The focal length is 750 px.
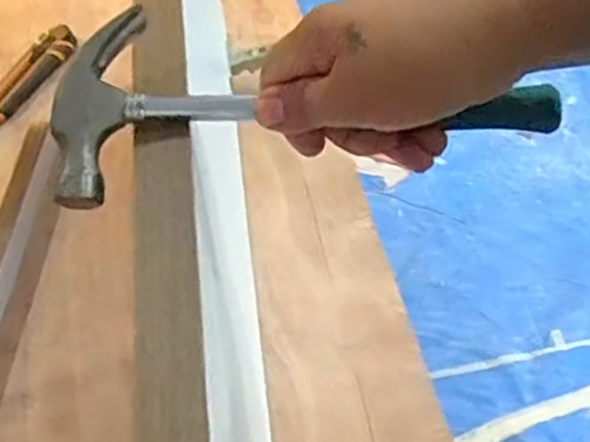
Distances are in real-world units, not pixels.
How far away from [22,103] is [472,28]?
26.79 inches

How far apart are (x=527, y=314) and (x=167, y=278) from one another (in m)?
1.289

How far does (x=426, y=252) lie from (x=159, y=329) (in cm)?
131.9

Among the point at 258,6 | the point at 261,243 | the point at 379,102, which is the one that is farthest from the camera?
the point at 258,6

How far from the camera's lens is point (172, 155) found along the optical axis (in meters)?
0.367

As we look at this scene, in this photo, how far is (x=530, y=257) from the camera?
157.0 cm

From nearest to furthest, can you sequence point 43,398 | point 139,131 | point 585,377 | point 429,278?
1. point 139,131
2. point 43,398
3. point 585,377
4. point 429,278

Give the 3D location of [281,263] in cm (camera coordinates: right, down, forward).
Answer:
(-1.3, 4.1, 71.3)

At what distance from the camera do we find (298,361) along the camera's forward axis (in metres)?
0.642

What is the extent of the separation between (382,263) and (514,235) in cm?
98.5

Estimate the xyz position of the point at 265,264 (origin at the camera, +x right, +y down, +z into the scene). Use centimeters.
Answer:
(-2.8, 4.2, 71.1)

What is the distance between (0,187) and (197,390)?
23.09 inches

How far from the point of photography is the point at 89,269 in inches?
27.66

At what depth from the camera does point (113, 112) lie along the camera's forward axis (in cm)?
37.1

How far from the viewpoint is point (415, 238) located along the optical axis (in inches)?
62.63

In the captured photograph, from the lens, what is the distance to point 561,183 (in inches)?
65.83

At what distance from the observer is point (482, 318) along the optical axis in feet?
4.892

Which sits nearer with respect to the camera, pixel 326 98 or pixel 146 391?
pixel 146 391

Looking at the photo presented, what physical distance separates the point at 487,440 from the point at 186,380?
115.0cm

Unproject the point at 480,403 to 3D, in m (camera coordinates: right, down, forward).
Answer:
(0.340, 0.335, 1.368)

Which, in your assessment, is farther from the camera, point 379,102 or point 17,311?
point 17,311

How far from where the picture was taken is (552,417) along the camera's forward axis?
1.347 metres

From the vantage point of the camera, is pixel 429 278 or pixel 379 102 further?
pixel 429 278
